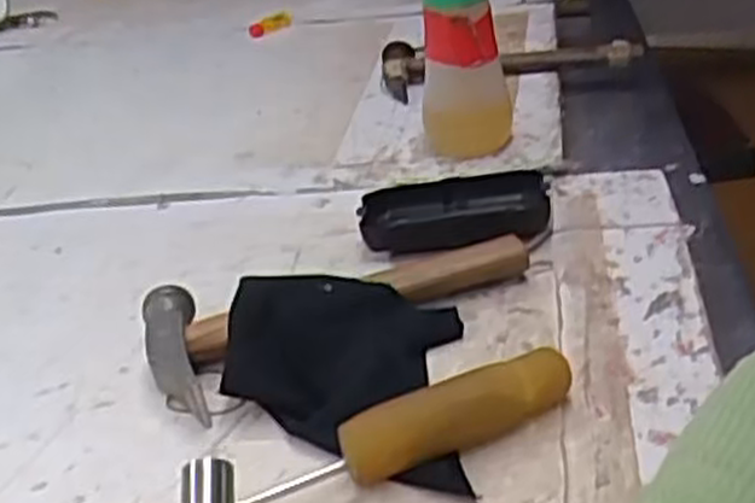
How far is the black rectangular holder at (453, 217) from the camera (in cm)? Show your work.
Edge pixels: (358, 224), (550, 201)
Real size ≈ 11.9 cm
Size in the image = √((550 − 358)² + (224 − 201)²) = 193 px
Focal length ≈ 920 px
Depth = focal length × real size ÷ size in the image = 920 × 11.9 ÷ 193 = 56.7 cm
